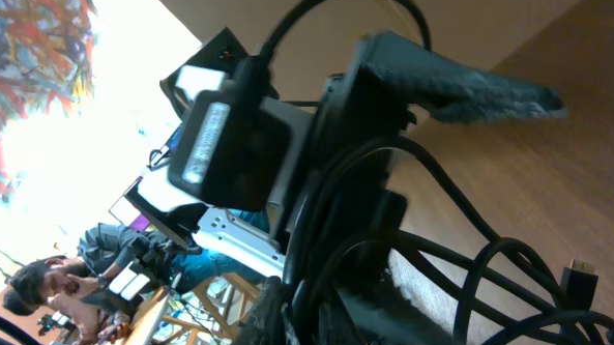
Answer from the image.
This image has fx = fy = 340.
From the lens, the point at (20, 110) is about 2599 mm away.
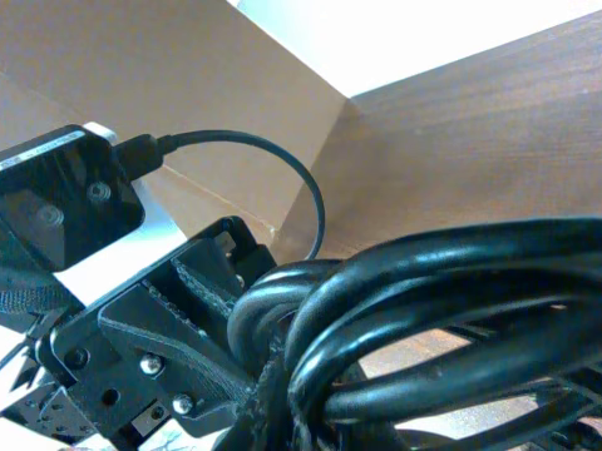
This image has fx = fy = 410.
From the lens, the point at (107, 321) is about 150 mm away.
